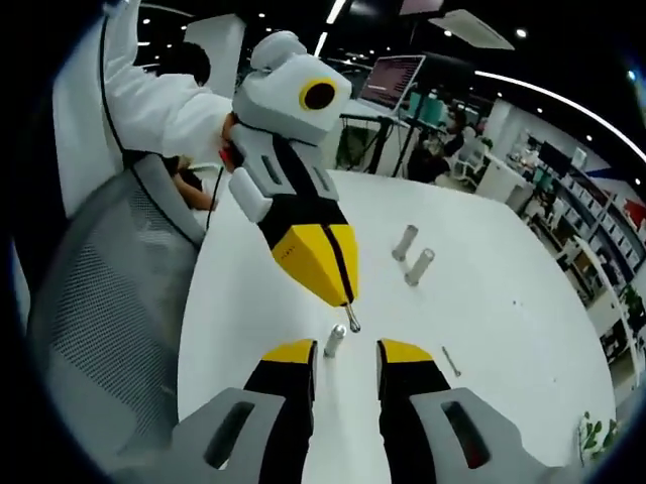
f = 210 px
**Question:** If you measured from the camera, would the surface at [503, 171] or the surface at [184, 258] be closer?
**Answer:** Closer: the surface at [184, 258]

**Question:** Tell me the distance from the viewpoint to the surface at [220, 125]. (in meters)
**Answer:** It's 0.159 meters away.

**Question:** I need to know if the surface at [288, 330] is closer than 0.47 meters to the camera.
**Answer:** Yep

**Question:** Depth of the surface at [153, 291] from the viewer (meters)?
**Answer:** The surface at [153, 291] sits about 0.198 meters away.

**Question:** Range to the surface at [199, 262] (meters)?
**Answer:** 0.272 meters from the camera.

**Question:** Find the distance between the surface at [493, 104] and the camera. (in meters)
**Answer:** Depth: 3.405 meters.

